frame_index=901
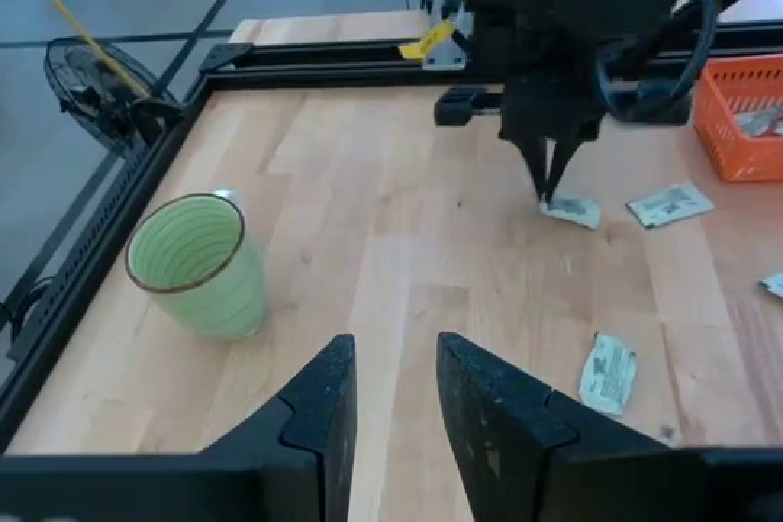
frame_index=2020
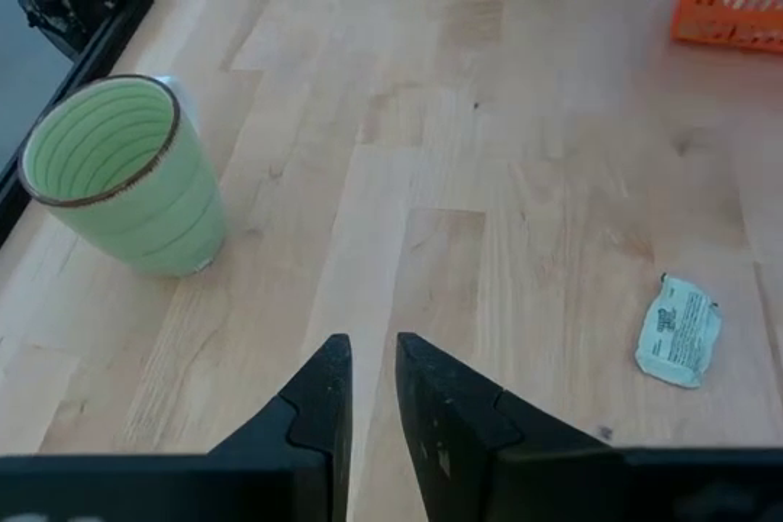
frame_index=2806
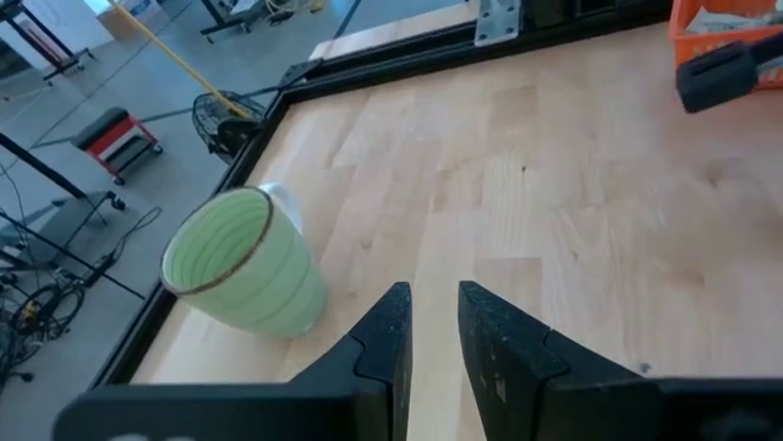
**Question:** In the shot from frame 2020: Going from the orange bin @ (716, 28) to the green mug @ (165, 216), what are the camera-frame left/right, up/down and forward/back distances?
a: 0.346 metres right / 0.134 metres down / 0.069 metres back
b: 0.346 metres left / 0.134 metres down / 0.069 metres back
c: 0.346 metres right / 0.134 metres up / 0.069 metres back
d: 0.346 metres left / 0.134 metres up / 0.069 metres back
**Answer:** b

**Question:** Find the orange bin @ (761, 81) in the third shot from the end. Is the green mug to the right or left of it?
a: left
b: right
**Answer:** a

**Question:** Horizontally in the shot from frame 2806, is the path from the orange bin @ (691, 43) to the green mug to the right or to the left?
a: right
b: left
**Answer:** b

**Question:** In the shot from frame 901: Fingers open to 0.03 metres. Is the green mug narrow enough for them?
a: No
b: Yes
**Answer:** a

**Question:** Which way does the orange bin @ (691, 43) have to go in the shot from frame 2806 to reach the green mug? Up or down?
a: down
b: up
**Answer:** a

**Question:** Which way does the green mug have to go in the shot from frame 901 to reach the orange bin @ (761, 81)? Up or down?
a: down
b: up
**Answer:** b

